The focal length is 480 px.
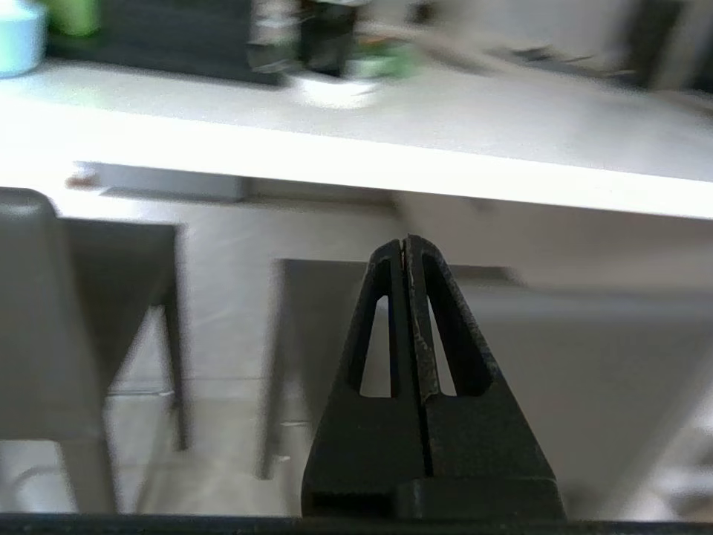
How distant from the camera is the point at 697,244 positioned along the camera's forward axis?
771 mm

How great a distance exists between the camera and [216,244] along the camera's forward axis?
1.872 meters

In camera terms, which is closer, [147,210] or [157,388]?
[157,388]

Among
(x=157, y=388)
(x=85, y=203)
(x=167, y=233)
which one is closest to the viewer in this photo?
(x=167, y=233)

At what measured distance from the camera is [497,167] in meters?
0.426

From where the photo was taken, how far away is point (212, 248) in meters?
1.847

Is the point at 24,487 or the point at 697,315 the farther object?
the point at 24,487

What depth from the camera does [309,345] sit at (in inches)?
23.27

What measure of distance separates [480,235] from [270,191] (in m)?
1.139

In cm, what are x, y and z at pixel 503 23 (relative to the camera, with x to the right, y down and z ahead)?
(63.1, -104.5, 204.2)

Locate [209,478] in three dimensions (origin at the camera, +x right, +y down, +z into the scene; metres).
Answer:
(-0.318, 0.458, 1.042)

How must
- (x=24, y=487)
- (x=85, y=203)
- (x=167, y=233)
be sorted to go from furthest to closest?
(x=85, y=203) > (x=24, y=487) > (x=167, y=233)

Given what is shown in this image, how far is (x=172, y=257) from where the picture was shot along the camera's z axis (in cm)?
72.9

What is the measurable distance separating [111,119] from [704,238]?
0.843 m

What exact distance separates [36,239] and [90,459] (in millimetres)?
262

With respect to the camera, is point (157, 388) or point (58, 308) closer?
point (58, 308)

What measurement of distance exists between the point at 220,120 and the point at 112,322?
0.311m

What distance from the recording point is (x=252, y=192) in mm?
2279

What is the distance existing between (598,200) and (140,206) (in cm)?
197.8

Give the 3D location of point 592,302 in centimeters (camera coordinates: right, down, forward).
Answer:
(17.6, 2.6, 35.5)

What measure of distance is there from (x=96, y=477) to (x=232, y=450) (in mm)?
626

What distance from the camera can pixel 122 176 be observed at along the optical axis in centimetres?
208.6

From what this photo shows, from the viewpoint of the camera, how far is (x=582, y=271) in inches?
41.09
